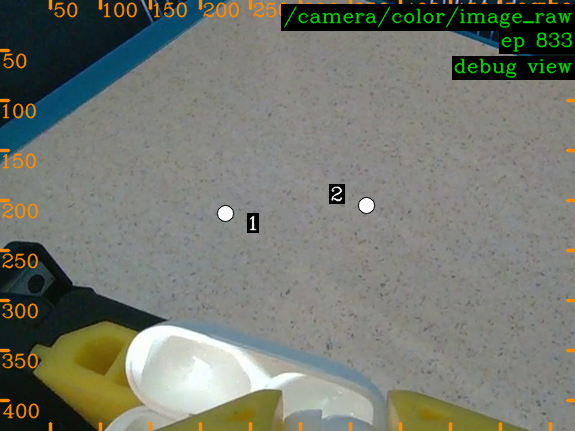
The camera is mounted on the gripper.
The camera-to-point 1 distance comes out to 49.5 centimetres.
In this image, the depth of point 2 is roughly 47.0 centimetres.
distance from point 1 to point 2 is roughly 14.4 centimetres
